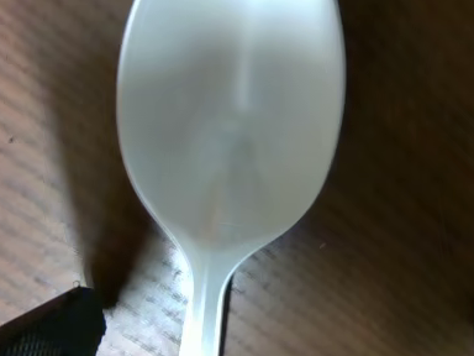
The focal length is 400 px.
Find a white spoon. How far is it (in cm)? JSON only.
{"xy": [232, 71], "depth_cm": 7.1}
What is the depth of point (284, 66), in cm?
6.9
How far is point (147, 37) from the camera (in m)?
0.067
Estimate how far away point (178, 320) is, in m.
0.099
